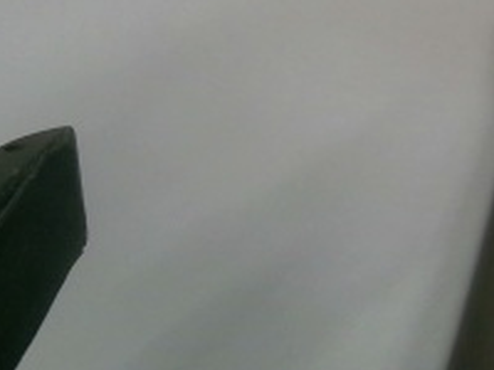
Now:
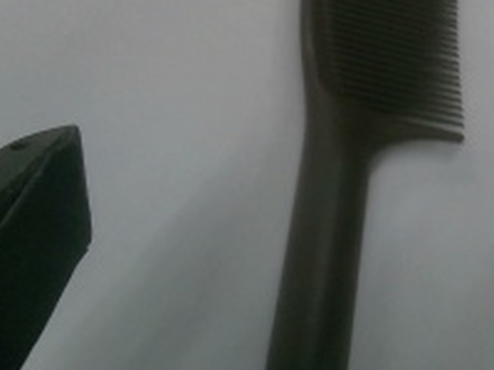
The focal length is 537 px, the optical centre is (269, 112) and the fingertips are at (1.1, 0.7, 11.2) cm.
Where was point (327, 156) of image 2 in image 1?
out of view
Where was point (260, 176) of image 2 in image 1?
[464, 173]
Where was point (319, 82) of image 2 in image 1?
out of view
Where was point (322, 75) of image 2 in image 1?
out of view
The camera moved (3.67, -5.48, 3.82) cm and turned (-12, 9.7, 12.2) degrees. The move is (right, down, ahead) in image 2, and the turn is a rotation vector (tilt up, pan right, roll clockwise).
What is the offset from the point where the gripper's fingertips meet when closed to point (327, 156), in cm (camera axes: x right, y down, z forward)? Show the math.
Same point in image 1: out of view, so can't triangulate
Estimated depth ≈ 14.9 cm
Right of the camera = (x - centre x) * depth / focal length = (327 - 269) * 14.9 / 537 = 1.6 cm
Down from the camera = (y - centre y) * depth / focal length = (156 - 112) * 14.9 / 537 = 1.2 cm
From the fingertips = (right, down, depth) - fingertips = (1.6, 1.2, 14.9) - (1.1, 0.7, 11.2) = (0.5, 0.5, 3.7) cm
Between the fingers? no
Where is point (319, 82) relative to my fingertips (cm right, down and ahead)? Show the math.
Same point in image 1: out of view, so can't triangulate
Estimated depth ≈ 15.7 cm
Right of the camera = (x - centre x) * depth / focal length = (319 - 269) * 15.7 / 537 = 1.5 cm
Down from the camera = (y - centre y) * depth / focal length = (82 - 112) * 15.7 / 537 = -0.9 cm
From the fingertips = (right, down, depth) - fingertips = (1.5, -0.9, 15.7) - (1.1, 0.7, 11.2) = (0.4, -1.6, 4.5) cm
Between the fingers? no
